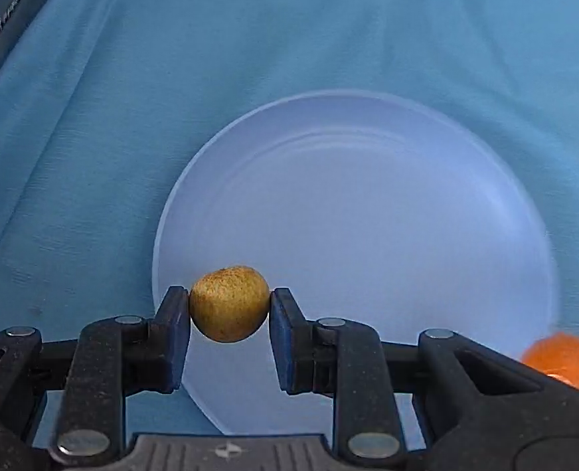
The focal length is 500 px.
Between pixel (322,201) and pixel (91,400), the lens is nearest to pixel (91,400).
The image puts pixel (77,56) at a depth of 28.0 centimetres.
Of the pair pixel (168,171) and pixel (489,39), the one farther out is pixel (489,39).
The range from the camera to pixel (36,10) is 28.2 centimetres.
